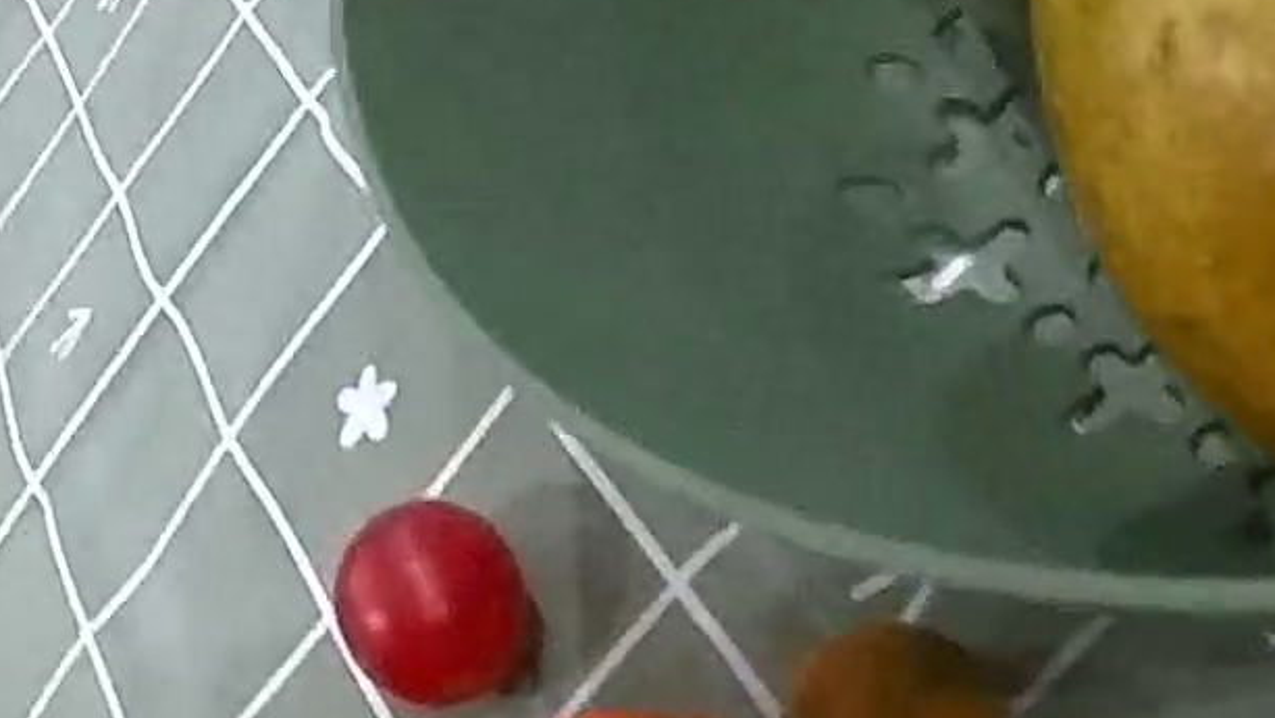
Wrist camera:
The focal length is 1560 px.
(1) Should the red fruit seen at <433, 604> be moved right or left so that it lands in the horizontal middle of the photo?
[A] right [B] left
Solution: A
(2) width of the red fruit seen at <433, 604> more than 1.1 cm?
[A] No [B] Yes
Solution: B
